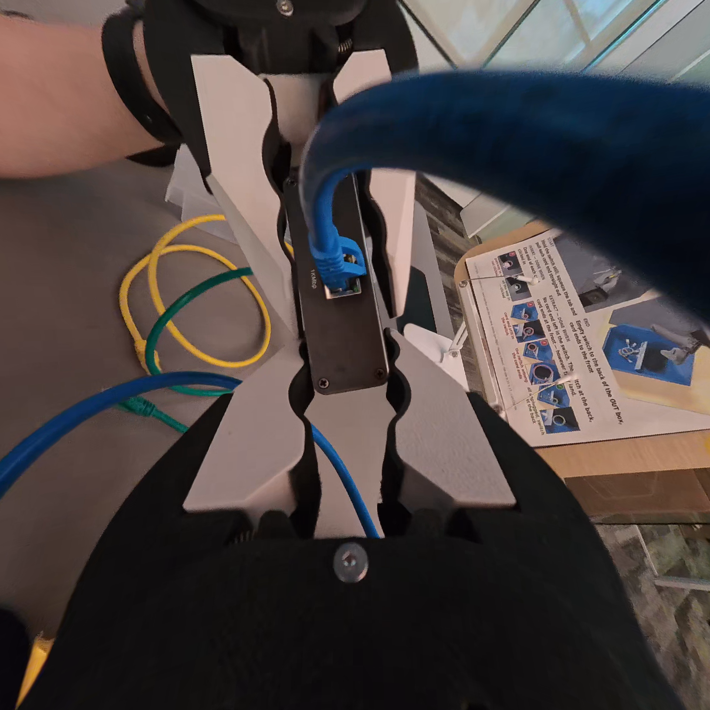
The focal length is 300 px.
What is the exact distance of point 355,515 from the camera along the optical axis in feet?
1.130

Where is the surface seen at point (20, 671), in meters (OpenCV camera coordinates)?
(-0.190, 0.180, 0.169)

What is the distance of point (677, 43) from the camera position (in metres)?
2.135

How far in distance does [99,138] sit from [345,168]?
0.292 meters

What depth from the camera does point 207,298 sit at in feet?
1.112

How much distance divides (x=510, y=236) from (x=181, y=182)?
0.434 meters

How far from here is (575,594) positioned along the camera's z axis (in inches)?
1.96

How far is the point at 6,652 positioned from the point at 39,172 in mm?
335

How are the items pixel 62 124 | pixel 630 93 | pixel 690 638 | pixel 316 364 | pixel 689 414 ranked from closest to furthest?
1. pixel 630 93
2. pixel 316 364
3. pixel 62 124
4. pixel 689 414
5. pixel 690 638

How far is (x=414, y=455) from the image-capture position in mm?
74

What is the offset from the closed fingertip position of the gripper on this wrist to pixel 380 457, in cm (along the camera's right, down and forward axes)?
(3.6, 14.9, 24.5)

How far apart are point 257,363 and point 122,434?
0.139m

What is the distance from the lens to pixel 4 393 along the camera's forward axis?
8.48 inches

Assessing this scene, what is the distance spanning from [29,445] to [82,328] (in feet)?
0.754

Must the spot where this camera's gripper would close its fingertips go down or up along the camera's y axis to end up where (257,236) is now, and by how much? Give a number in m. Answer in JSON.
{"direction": "up", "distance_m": 0.031}

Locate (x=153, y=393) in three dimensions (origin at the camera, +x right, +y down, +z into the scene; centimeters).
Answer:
(-18.4, 3.5, 27.1)

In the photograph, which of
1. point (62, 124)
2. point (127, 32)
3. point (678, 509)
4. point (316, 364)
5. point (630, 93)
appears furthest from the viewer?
point (678, 509)

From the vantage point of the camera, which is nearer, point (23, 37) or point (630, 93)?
point (630, 93)

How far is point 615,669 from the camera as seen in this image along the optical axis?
4.0 cm

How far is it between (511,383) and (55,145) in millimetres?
481

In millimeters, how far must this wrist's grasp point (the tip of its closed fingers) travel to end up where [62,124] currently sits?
269

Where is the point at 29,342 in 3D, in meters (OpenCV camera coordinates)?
(-0.256, -0.010, 0.234)

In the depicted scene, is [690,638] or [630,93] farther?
[690,638]

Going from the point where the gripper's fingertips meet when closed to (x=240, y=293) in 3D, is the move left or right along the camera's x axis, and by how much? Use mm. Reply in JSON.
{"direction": "left", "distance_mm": 140}

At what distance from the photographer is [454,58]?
2305mm

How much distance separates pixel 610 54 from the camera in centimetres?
230.5

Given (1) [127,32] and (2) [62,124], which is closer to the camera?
(1) [127,32]
